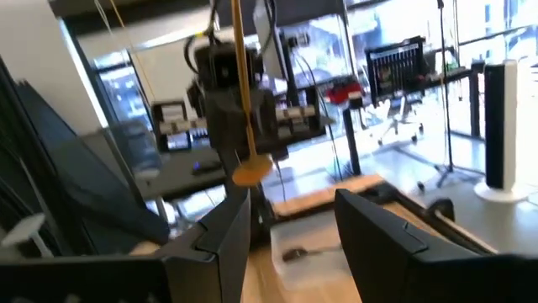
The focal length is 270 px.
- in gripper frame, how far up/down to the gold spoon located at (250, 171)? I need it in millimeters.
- Down 55 mm
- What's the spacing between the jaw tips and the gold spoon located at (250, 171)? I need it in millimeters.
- Approx. 158 mm
